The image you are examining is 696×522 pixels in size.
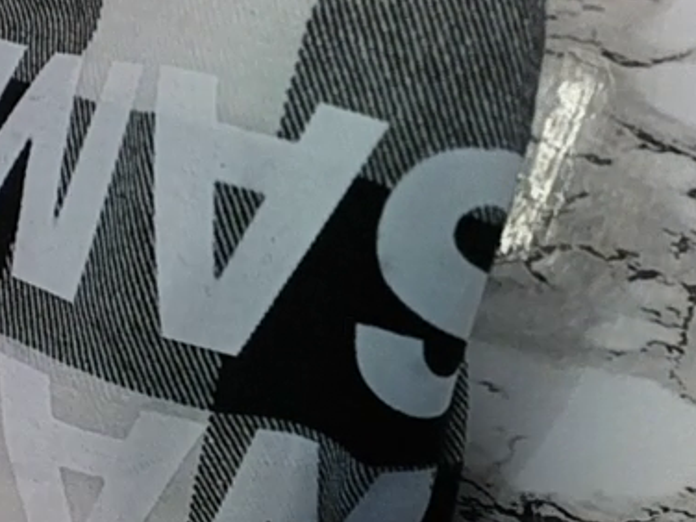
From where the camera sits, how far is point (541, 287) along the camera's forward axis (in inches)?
4.20

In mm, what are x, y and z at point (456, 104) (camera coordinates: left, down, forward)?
(-14, -21, 82)

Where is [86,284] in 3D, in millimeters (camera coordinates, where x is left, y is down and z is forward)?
(37, 3, 85)

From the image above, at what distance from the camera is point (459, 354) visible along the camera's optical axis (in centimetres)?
8.7

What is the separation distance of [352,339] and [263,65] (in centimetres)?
3.9

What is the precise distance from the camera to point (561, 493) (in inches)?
4.06

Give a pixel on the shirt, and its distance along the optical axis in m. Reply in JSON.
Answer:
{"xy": [198, 171], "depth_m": 0.084}

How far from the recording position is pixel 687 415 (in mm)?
99

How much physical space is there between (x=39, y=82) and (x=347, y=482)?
0.075m

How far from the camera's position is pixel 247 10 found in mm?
84

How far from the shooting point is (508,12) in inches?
3.22

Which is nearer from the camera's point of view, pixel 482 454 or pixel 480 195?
pixel 480 195

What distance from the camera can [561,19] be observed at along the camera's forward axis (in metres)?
0.109

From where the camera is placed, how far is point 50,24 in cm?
8.9

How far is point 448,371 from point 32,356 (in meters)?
0.060

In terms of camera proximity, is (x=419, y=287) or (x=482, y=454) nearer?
(x=419, y=287)

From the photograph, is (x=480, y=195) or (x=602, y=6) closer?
(x=480, y=195)

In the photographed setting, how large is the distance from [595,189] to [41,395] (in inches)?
3.80
